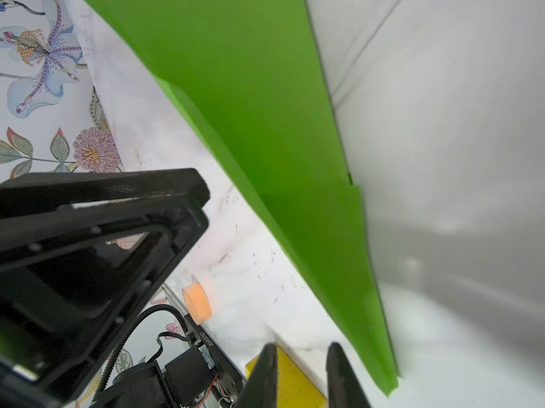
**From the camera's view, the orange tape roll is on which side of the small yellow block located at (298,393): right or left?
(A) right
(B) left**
B

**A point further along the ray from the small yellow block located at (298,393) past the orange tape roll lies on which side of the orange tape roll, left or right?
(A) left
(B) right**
A

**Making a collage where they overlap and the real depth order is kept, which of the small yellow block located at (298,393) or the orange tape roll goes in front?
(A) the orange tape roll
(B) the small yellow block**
B

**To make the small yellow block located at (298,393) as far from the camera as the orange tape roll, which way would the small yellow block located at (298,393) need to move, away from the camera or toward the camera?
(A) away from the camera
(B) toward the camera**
A

